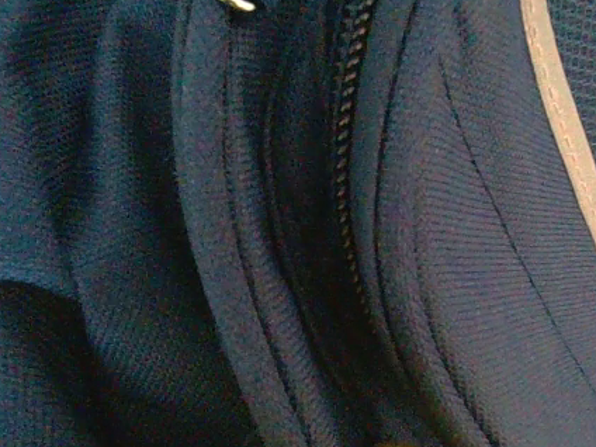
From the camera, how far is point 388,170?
0.072 meters

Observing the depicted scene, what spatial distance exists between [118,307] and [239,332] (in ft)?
0.082

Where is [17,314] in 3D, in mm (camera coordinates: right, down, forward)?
(-41, 13, 82)

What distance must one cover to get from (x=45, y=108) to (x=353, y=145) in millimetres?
46

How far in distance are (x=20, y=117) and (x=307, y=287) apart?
48mm

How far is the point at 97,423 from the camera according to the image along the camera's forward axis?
3.38 inches

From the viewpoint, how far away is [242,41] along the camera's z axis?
69mm

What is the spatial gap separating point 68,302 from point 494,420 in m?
0.070

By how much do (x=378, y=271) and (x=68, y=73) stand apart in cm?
5.4

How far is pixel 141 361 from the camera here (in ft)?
0.274

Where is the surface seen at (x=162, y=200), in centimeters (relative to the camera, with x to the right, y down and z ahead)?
(-2.0, -0.3, 8.4)

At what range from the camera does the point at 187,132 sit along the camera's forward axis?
0.067 m

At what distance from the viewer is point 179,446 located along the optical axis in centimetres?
8.8

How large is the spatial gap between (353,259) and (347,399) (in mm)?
22

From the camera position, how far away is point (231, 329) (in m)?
0.067

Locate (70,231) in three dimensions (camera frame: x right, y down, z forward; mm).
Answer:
(-34, 1, 84)

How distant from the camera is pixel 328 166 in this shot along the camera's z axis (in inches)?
2.94

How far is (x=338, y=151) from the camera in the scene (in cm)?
7.3
